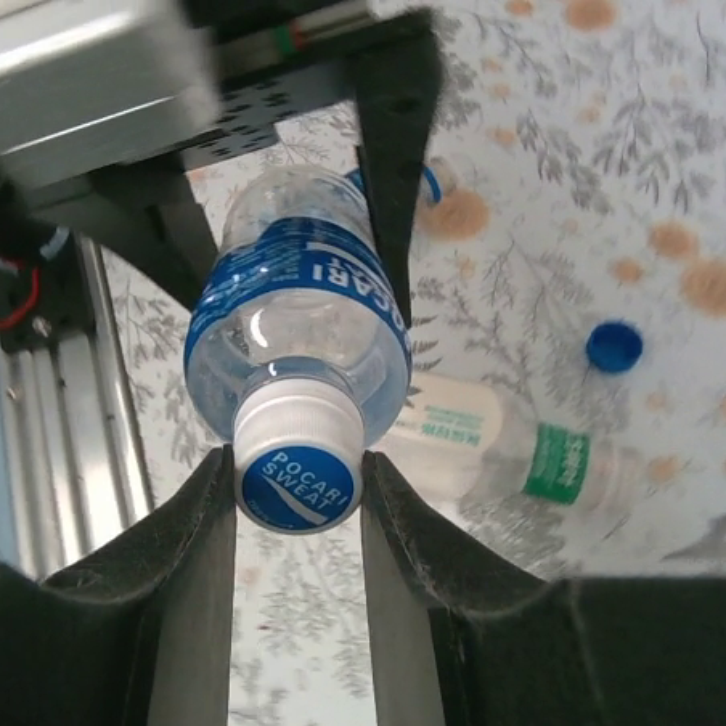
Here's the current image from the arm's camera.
Suppose a sound pulse were emitted from the camera. Which would it hit sooner, the white cap at (299,432) or the blue cap at (614,344)?
Answer: the white cap
Could a small rightward step, from the camera's view, help line the gripper up with the blue cap at (614,344)?
Answer: yes
If the image were rotated 180 degrees, which side of the wider bottle at (299,349) would the blue cap at (614,344) be on, left or right?
Answer: left
